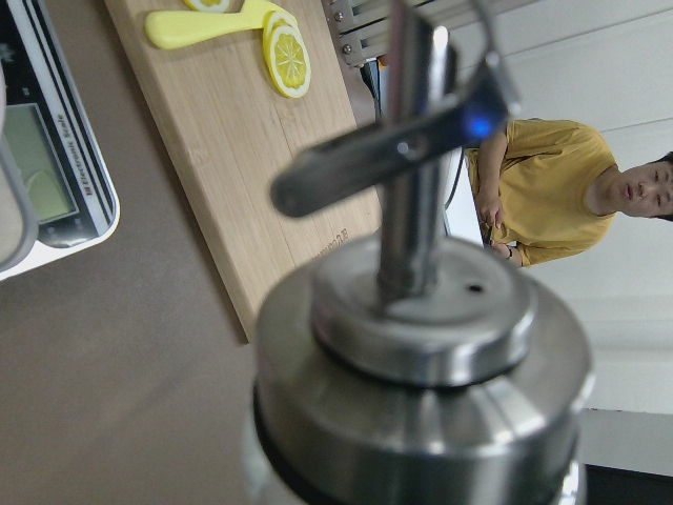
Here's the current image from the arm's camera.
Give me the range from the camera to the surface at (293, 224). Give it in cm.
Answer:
40.2 centimetres.
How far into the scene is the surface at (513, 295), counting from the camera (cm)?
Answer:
13.9 centimetres.
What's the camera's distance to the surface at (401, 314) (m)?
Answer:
0.129 metres.
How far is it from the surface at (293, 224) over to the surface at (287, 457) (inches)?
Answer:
11.2 inches.
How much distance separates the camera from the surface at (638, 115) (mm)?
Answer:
2026 millimetres.
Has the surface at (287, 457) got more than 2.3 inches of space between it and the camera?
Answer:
Yes.
